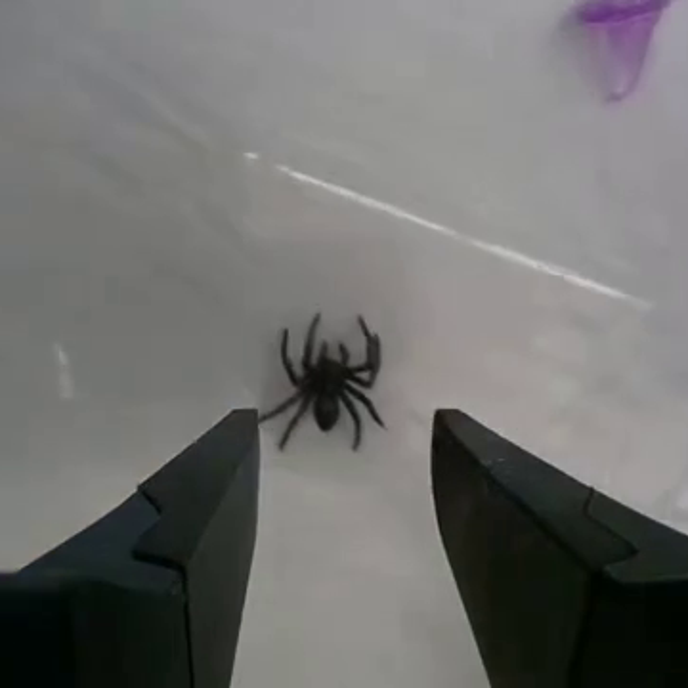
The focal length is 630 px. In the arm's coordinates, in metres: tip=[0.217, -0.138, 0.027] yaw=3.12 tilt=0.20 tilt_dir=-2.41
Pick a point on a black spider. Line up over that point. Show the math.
Black spider: at (325, 383)
Where the gripper would land: (323, 388)
Error right in the picture ~ 0.001 m
Error up in the picture ~ 0.001 m
Picture right, in the arm's axes = (cos(yaw), sin(yaw)) = (cos(3.12), sin(3.12)) = (-1.000, 0.022)
Picture up, in the arm's axes = (-sin(yaw), cos(yaw)) = (-0.022, -1.000)
Move = error right * picture right + error up * picture up = 0.001 * (-1.000, 0.022) + 0.001 * (-0.022, -1.000) = (-0.001, -0.001) m
Target = tip + move = (0.217, -0.138) + (-0.001, -0.001) = (0.216, -0.139) m
Distance to move = sqrt((-0.001)**2 + (-0.001)**2) = 0.001 m
Lined up already (within 0.02 m)? 0.001 < 0.02, so yes
